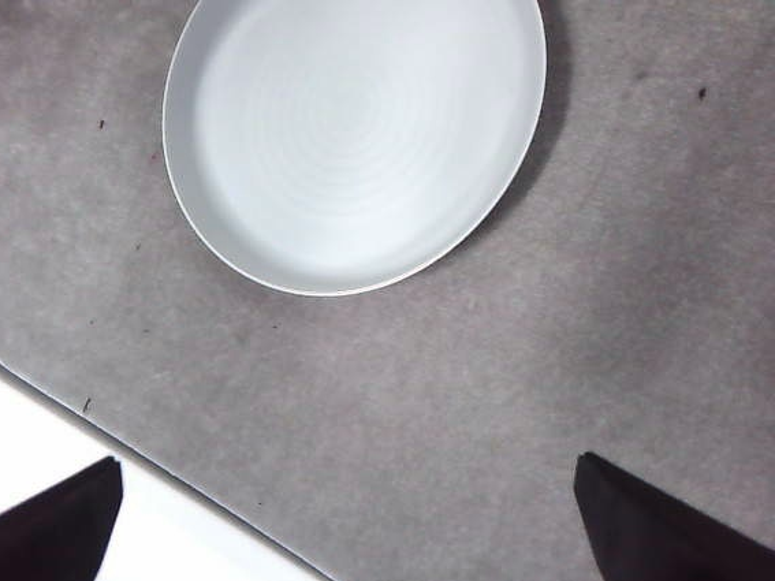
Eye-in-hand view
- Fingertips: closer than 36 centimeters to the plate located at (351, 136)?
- yep
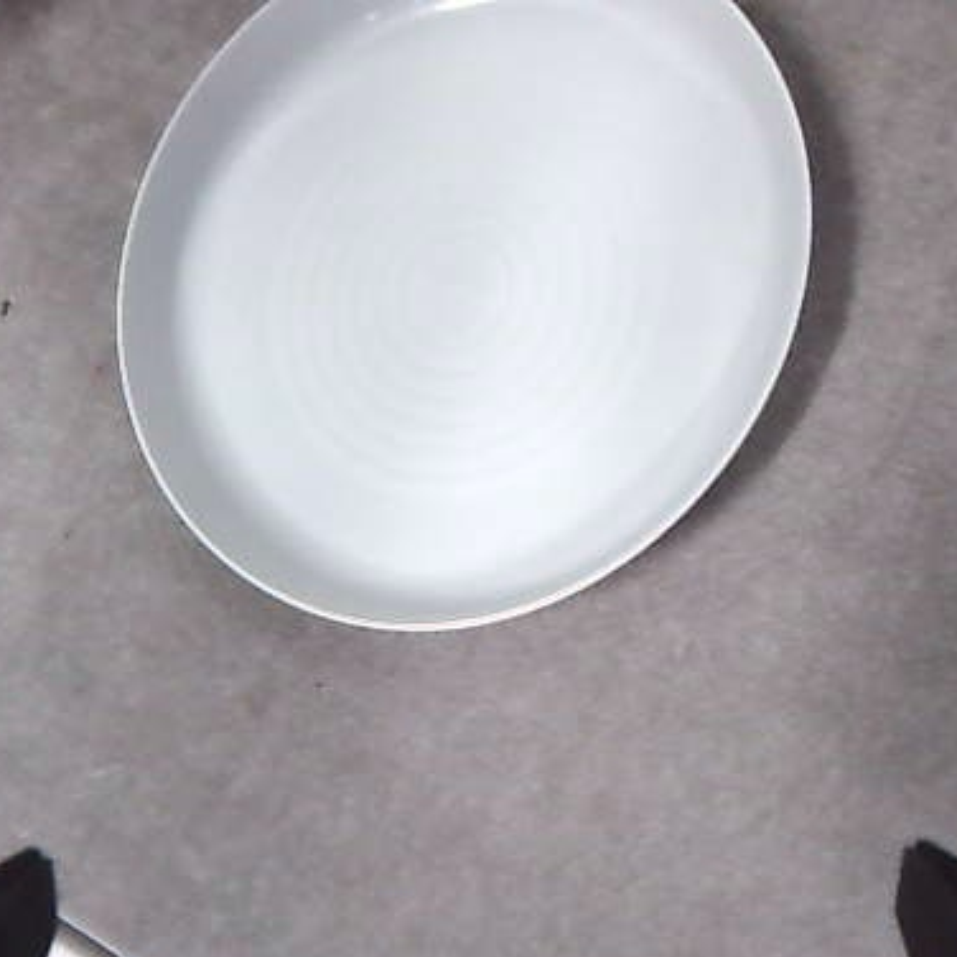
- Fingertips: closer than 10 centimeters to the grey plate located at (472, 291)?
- nope
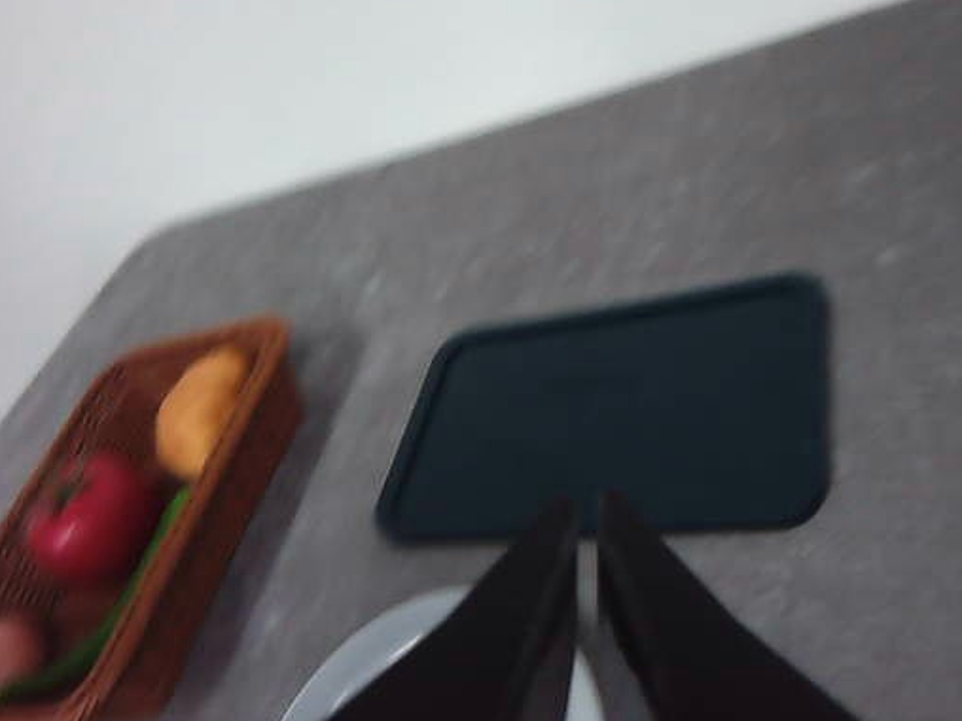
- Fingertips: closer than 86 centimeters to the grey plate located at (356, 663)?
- yep
